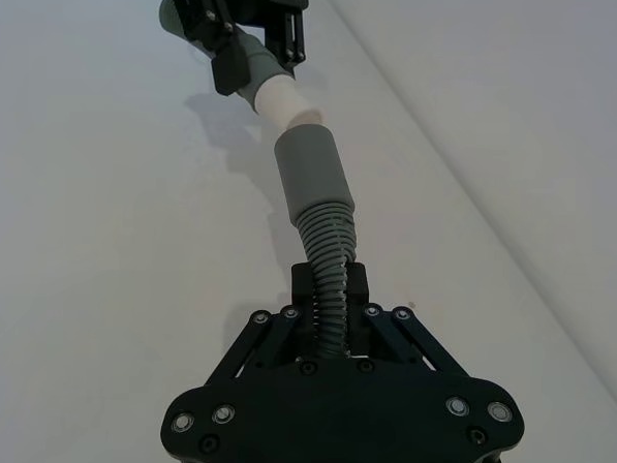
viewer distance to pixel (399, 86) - 61.3 centimeters.
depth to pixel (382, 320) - 14.8 centimeters.
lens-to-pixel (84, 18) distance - 36.3 centimeters.
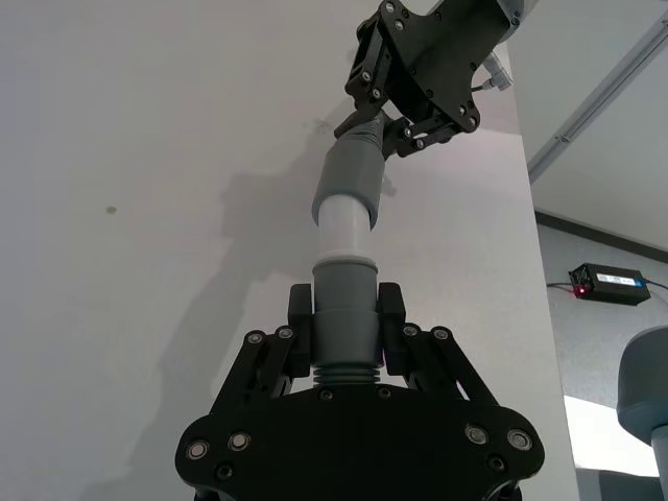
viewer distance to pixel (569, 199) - 148.9 centimeters.
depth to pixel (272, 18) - 43.8 centimeters.
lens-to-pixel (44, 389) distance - 21.5 centimeters.
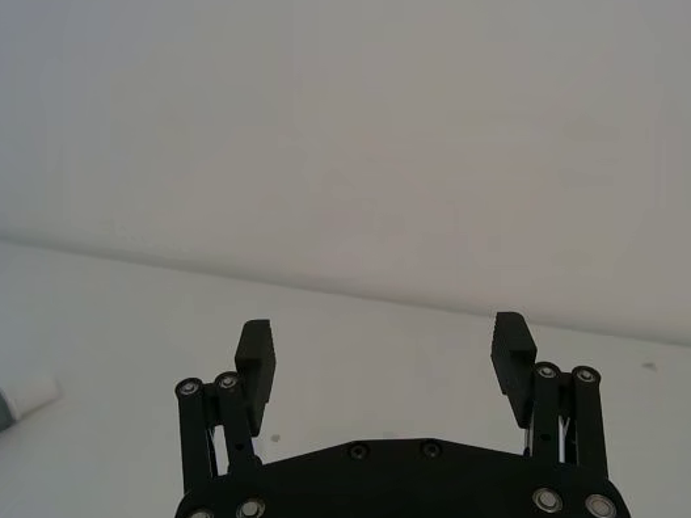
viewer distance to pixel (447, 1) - 37.2 centimeters.
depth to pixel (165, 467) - 32.6 centimeters.
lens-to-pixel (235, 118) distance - 47.5 centimeters.
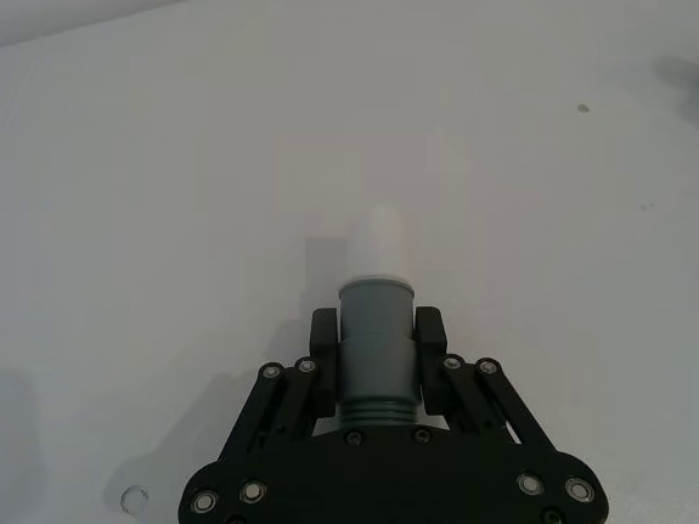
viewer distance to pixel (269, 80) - 26.9 centimeters.
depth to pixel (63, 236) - 20.5 centimeters.
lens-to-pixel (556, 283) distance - 19.6 centimeters.
